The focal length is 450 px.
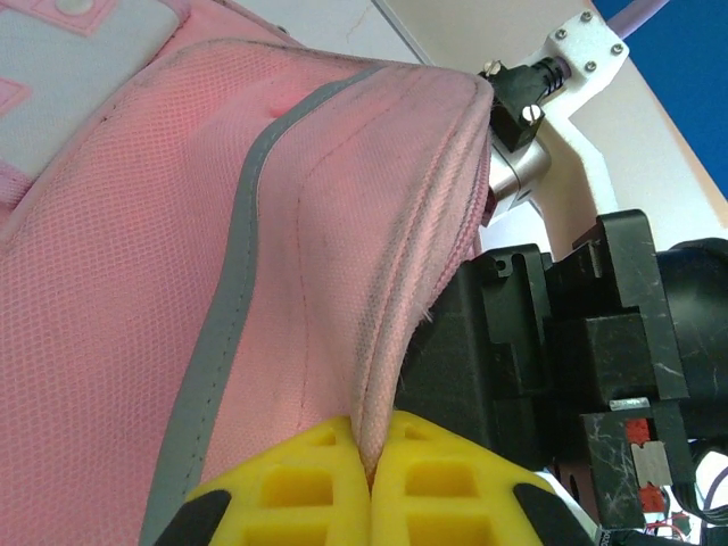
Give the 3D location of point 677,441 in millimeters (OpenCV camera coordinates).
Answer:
(67, 37, 95)

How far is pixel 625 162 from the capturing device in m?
0.497

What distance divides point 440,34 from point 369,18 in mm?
114

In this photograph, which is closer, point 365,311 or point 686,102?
point 365,311

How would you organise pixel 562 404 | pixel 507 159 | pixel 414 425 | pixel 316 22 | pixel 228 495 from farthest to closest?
pixel 316 22 → pixel 507 159 → pixel 562 404 → pixel 414 425 → pixel 228 495

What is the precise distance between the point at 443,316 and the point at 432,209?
0.041 meters

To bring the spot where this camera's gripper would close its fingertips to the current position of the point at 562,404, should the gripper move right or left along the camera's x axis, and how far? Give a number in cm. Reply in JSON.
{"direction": "right", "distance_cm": 4.9}

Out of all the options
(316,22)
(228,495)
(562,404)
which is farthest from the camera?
(316,22)

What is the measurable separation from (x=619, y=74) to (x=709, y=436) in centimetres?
44.4

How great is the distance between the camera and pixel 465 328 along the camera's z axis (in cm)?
12.1

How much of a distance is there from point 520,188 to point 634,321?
64 millimetres

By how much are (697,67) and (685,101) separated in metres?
0.032

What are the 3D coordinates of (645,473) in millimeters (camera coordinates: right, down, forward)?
(59, 43, 93)

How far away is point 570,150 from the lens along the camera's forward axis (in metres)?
0.134

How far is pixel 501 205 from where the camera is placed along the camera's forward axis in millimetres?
152

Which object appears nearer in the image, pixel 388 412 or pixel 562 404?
pixel 388 412

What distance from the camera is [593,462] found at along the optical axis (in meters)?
0.094

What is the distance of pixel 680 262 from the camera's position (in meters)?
0.125

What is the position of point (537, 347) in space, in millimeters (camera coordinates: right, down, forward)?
(48, 21, 124)

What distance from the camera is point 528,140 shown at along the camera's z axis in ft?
0.463

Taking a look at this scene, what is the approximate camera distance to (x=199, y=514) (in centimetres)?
5.8

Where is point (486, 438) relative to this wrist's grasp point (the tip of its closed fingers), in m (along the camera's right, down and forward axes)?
(0.030, 0.009, 0.023)

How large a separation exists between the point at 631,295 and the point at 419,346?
5.3cm

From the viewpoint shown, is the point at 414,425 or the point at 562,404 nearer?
the point at 414,425

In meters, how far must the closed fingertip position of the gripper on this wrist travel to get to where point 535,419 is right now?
0.051

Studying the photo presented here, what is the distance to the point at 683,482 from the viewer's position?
0.304 ft

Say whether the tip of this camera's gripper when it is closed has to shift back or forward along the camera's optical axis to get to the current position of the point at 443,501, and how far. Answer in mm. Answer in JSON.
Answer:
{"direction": "back", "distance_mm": 32}
